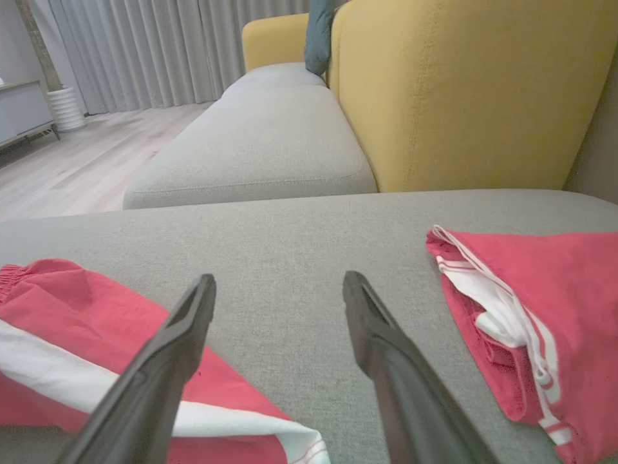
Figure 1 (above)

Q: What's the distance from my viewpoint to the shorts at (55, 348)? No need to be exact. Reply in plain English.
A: The shorts at (55, 348) appear at a camera distance of 175 mm.
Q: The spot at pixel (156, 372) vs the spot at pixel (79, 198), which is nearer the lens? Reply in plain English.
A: Depth-wise, of the spot at pixel (156, 372) and the spot at pixel (79, 198), the nearer is the spot at pixel (156, 372).
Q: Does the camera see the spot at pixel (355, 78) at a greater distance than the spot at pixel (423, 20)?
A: yes
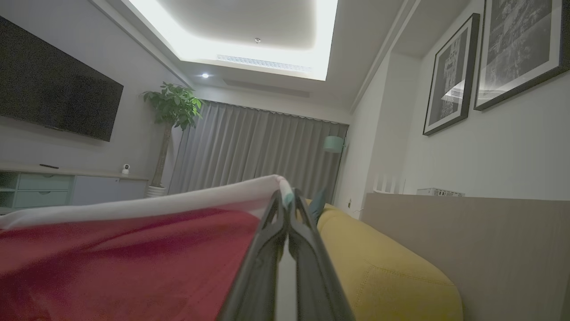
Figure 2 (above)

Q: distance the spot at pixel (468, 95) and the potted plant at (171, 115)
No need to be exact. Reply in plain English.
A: Straight-line distance, the spot at pixel (468, 95) to the potted plant at (171, 115): 3551 mm.
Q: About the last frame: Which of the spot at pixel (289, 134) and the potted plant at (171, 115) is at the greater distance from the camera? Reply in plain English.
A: Out of the spot at pixel (289, 134) and the potted plant at (171, 115), the one further from the camera is the spot at pixel (289, 134).
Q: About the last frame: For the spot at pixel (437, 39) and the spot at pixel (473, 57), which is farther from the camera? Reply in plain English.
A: From the camera's viewpoint, the farther of the spot at pixel (437, 39) and the spot at pixel (473, 57) is the spot at pixel (437, 39).
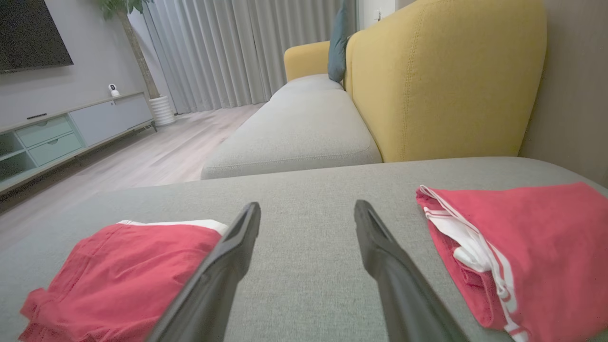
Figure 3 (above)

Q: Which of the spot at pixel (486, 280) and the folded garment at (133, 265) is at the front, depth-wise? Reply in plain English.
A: Between the spot at pixel (486, 280) and the folded garment at (133, 265), the one more in the foreground is the spot at pixel (486, 280).
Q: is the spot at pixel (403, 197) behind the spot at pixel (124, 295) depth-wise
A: yes
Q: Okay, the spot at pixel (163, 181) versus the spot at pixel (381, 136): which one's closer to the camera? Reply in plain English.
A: Of the spot at pixel (163, 181) and the spot at pixel (381, 136), the one in front from the camera's view is the spot at pixel (381, 136).
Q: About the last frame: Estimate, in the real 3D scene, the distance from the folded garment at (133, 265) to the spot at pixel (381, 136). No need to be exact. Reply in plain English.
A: The folded garment at (133, 265) and the spot at pixel (381, 136) sit about 646 mm from each other.
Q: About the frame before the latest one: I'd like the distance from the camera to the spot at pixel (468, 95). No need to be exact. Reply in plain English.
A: The spot at pixel (468, 95) has a depth from the camera of 1152 mm.
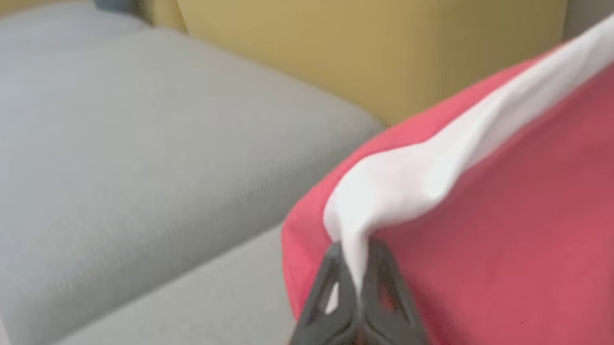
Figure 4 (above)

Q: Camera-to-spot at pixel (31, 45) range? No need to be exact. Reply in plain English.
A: The camera is separated from the spot at pixel (31, 45) by 1559 mm.
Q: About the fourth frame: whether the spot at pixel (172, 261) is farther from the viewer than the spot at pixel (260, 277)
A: yes
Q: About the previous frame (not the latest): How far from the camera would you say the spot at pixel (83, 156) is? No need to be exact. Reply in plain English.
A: Seen from the camera, the spot at pixel (83, 156) lies at a depth of 2419 mm.
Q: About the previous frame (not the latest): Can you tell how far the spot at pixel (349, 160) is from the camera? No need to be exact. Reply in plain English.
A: The z-distance from the camera to the spot at pixel (349, 160) is 653 mm.
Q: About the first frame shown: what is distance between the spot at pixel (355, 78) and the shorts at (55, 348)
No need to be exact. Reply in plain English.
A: The Euclidean distance from the spot at pixel (355, 78) to the shorts at (55, 348) measures 1053 mm.
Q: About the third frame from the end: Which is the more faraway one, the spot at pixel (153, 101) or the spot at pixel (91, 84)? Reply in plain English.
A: Of the two, the spot at pixel (153, 101) and the spot at pixel (91, 84), the farther is the spot at pixel (153, 101).
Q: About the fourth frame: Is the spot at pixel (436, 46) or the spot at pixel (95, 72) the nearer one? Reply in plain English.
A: When the spot at pixel (436, 46) and the spot at pixel (95, 72) are compared by distance to the camera, the closer is the spot at pixel (436, 46).
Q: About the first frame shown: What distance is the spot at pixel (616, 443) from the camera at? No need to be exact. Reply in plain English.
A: Measured from the camera, the spot at pixel (616, 443) is 172 mm away.
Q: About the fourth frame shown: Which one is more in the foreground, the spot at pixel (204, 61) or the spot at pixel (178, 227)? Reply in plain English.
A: Between the spot at pixel (204, 61) and the spot at pixel (178, 227), the lens is nearest to the spot at pixel (178, 227).
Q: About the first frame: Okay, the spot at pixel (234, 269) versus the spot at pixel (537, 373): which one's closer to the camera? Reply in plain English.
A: Out of the spot at pixel (234, 269) and the spot at pixel (537, 373), closest to the camera is the spot at pixel (537, 373).
